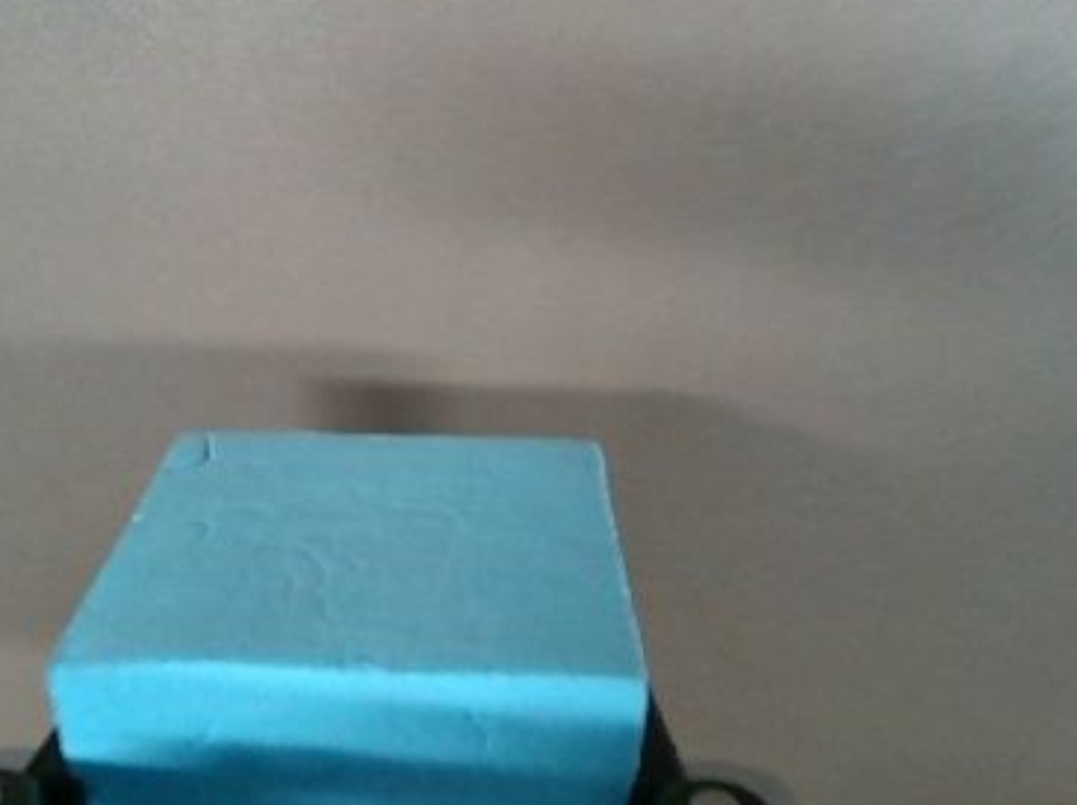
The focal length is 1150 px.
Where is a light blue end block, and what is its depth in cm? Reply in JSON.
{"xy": [352, 691], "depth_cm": 11.3}
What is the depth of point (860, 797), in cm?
23.2
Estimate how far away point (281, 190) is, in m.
0.203
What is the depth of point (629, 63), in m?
0.196
